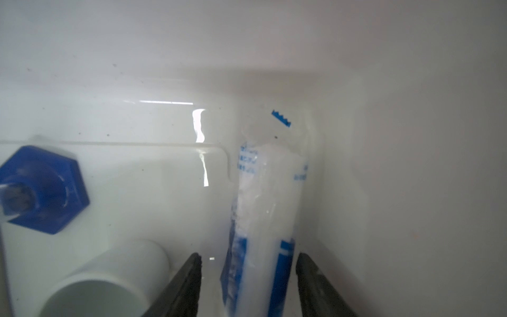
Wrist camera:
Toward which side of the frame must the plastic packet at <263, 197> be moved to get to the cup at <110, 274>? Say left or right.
Left

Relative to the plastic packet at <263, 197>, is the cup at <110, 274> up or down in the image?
Down

